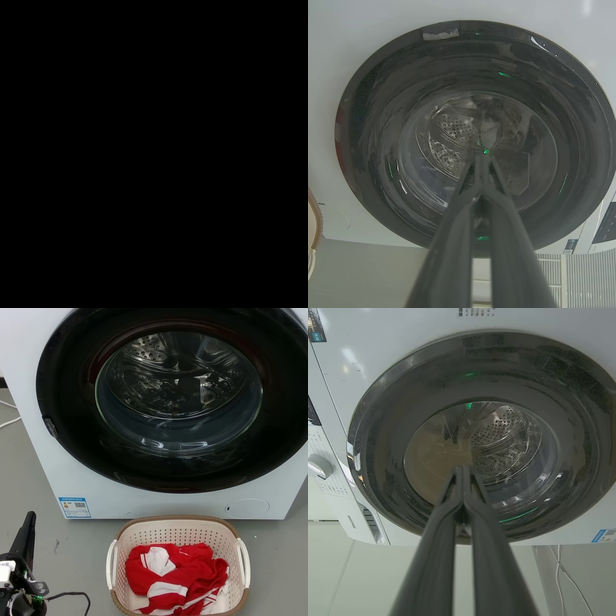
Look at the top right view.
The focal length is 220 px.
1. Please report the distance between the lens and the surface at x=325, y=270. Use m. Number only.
0.725
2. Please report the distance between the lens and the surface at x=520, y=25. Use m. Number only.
0.280
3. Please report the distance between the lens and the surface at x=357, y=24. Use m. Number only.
0.327
